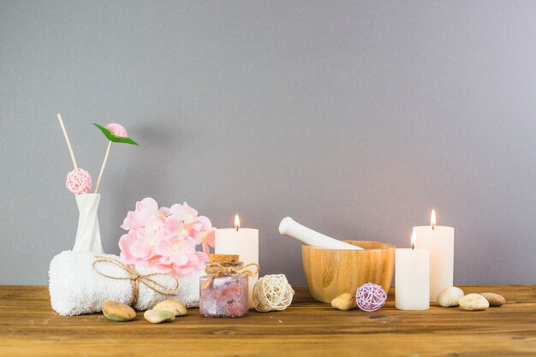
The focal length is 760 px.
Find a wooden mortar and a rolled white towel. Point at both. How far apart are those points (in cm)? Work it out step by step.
Wooden mortar: pixel (348, 268), depth ≈ 109.7 cm
Rolled white towel: pixel (100, 288), depth ≈ 105.3 cm
Difference across the image ≈ 35.0 cm
Depth difference = 109.7 - 105.3 = 4.4 cm
Total distance = √(difference across the image² + depth difference²) = √(35.0² + 4.4²) = 35.3 cm
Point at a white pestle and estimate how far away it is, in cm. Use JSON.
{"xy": [312, 236], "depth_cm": 114.0}
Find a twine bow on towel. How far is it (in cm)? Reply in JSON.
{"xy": [136, 278], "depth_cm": 107.2}
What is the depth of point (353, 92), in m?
1.284
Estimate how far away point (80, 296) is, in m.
1.042
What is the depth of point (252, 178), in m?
1.275
